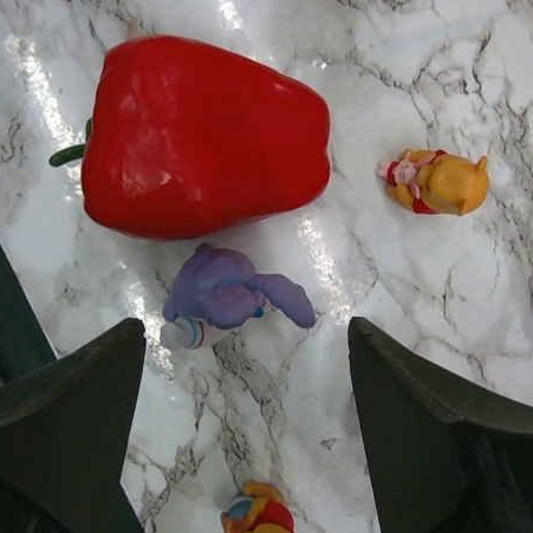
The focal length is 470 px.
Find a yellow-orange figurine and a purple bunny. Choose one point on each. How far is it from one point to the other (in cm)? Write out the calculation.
Yellow-orange figurine: at (429, 181), depth ≈ 18.8 cm
Purple bunny: at (219, 288), depth ≈ 15.6 cm
Difference in the image plane ≈ 9.2 cm
Depth difference = 18.8 - 15.6 = 3.2 cm
Straight-line distance = √(difference in the image plane² + depth difference²) = √(9.2² + 3.2²) = 9.7 cm
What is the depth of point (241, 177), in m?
0.160
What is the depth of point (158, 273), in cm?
22.0
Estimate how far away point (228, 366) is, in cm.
23.2
